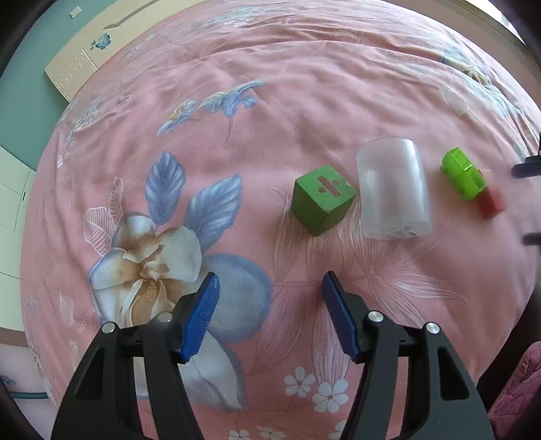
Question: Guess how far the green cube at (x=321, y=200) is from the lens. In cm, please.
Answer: 11.6

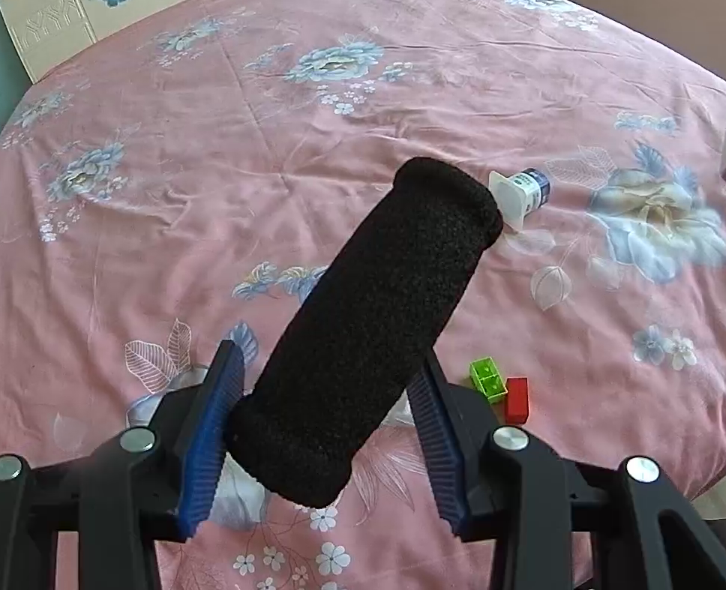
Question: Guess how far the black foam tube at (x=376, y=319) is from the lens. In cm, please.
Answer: 9.7

